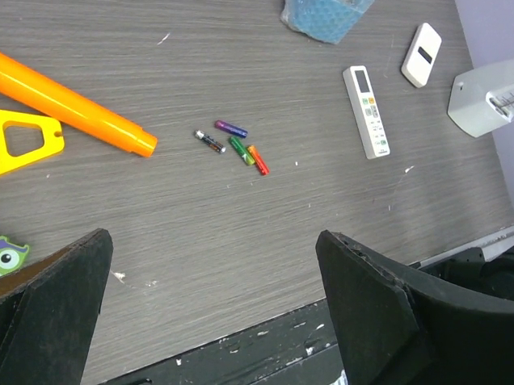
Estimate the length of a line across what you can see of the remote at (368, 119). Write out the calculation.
Physical span: about 14.7 cm
Edges: (353, 66), (379, 155)
Span in pixels = sqrt((379 - 353)^2 + (155 - 66)^2) = 93 px
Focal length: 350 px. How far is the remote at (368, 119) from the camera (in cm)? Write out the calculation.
Distance = focal length * physical span / span in pixels = 350 * 14.7 / 93 = 55.3 cm
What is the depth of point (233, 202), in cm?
44.3
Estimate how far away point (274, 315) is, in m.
0.442
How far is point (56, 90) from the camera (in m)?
0.343
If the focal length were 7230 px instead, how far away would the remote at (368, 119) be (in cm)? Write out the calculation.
Distance = focal length * physical span / span in pixels = 7230 * 14.7 / 93 = 1142.8 cm
